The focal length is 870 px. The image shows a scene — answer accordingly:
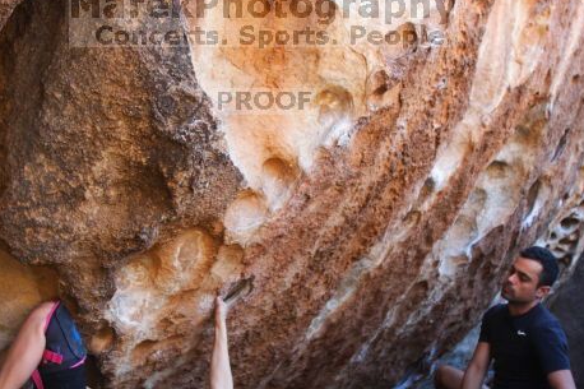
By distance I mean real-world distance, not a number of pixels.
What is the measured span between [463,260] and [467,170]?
503 millimetres

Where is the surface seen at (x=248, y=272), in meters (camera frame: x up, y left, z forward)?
(-0.23, 0.13, 2.53)

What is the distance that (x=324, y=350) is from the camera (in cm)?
307

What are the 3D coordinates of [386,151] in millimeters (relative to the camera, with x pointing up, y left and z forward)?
(130, -286, 2639)

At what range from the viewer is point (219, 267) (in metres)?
2.46

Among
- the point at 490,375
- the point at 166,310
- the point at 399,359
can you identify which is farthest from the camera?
the point at 490,375

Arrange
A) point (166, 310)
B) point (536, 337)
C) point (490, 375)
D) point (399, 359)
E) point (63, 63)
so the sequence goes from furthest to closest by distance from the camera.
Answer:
point (490, 375) > point (399, 359) > point (536, 337) > point (166, 310) > point (63, 63)

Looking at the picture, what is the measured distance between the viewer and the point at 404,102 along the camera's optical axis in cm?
258

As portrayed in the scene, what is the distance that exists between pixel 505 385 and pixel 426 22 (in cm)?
138

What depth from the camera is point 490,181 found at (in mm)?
3492

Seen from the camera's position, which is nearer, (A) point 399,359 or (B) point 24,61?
(B) point 24,61

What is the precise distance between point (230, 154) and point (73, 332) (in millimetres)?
612

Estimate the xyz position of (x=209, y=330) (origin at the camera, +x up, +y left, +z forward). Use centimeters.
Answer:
(-41, 25, 258)

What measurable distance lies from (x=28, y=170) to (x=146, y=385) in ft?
2.79

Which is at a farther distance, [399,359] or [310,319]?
[399,359]

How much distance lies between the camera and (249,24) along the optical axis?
2318mm

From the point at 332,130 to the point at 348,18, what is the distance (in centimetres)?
31

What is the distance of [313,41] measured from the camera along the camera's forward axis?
7.74 feet

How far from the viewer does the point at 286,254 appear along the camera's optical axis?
2591mm

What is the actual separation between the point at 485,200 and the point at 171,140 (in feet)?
5.76

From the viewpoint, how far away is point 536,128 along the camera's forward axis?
3.42 meters

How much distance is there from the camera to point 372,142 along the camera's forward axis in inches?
101

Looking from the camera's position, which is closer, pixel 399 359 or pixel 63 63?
pixel 63 63
